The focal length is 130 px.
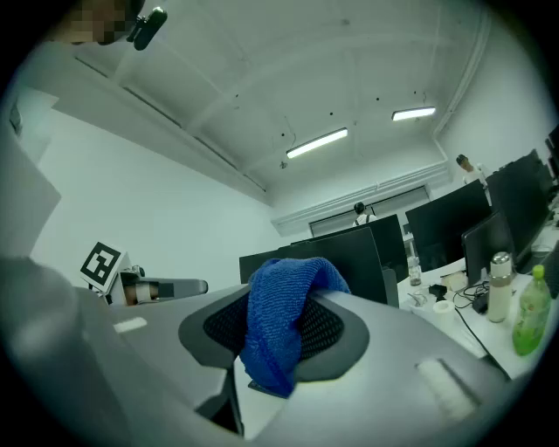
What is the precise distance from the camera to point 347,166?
10.138ft

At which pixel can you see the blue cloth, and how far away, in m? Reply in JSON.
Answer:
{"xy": [284, 328], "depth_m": 0.076}

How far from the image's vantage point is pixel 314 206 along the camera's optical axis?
310.9 centimetres

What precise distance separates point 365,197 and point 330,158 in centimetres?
137.7

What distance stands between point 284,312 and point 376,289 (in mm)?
401

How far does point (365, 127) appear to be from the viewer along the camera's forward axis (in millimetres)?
2328

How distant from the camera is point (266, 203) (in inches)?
146.99

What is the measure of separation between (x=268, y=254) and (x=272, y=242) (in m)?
2.627

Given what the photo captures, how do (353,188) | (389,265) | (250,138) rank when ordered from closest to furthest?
1. (389,265)
2. (250,138)
3. (353,188)

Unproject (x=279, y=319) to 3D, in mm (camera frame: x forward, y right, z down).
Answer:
(76, 1, 67)

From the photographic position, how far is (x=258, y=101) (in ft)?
5.698

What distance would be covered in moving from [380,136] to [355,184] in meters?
1.439

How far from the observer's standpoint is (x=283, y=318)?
76 mm

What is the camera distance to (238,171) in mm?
3000

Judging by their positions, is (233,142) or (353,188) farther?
(353,188)

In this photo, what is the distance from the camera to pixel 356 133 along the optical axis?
2377 mm

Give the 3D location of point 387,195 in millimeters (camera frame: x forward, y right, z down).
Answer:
(2689, 2664, -597)

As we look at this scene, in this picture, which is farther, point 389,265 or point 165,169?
point 165,169
